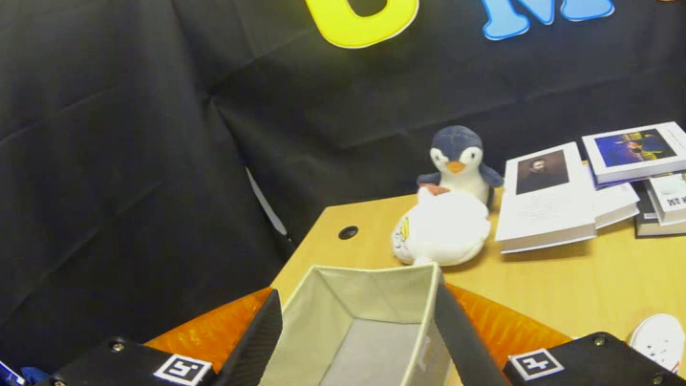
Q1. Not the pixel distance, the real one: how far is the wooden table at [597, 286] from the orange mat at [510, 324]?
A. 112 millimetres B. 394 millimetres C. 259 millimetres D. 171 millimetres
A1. B.

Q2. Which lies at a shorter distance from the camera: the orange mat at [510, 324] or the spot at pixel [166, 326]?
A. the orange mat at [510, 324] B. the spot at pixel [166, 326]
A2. A.

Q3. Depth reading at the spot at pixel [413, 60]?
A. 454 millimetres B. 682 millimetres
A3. B.

